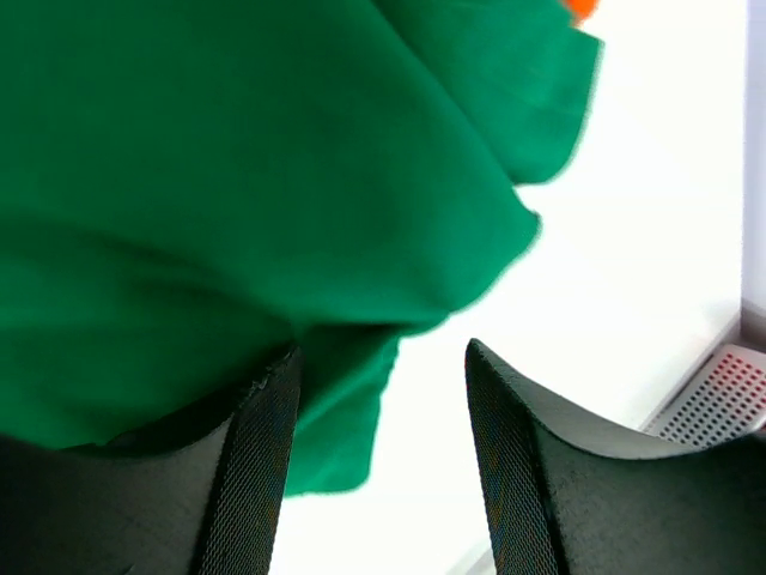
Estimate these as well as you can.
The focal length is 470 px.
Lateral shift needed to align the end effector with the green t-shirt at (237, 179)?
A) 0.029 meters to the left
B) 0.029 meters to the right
A
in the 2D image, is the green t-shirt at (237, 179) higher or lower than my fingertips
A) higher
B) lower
A
